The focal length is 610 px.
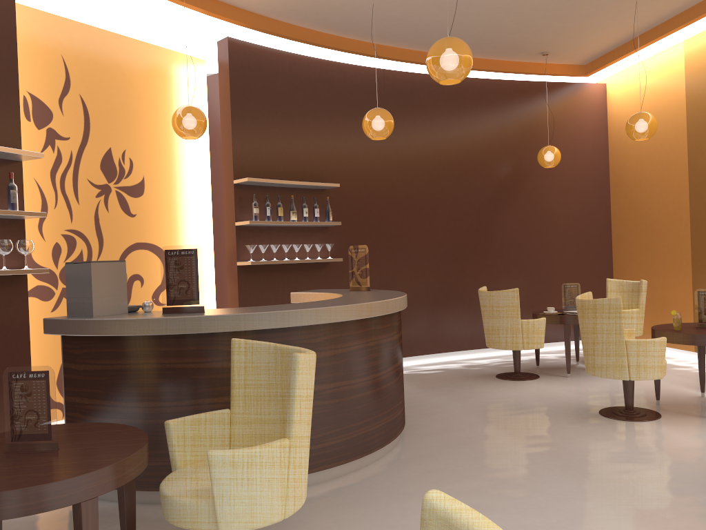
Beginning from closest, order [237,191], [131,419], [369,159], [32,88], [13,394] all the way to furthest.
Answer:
[13,394], [131,419], [32,88], [237,191], [369,159]

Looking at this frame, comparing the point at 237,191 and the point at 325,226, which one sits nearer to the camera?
the point at 237,191

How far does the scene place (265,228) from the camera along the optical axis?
6763 millimetres

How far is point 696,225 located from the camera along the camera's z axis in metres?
7.32

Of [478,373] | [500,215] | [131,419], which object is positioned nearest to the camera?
[131,419]

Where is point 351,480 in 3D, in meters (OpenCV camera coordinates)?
(-0.01, 1.35, 3.84)

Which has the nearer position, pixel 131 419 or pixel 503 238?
pixel 131 419

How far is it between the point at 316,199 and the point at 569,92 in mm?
4264

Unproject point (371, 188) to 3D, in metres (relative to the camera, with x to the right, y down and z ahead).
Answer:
(0.24, -0.96, 7.68)

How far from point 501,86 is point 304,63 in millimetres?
2940

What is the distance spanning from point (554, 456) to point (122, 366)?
9.39 feet

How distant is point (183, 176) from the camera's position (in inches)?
271

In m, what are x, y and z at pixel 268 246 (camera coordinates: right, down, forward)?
(-0.94, -0.20, 6.79)

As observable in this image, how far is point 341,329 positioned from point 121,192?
349cm

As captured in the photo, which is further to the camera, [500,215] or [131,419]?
[500,215]

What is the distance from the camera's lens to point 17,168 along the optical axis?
4671 millimetres

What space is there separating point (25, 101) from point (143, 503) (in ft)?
12.6

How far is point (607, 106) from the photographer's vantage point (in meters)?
8.88

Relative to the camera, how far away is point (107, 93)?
617 centimetres

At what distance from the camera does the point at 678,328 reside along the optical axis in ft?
16.9

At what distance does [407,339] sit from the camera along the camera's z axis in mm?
7910

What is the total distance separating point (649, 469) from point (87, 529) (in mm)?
3278

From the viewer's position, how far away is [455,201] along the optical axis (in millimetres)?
8224
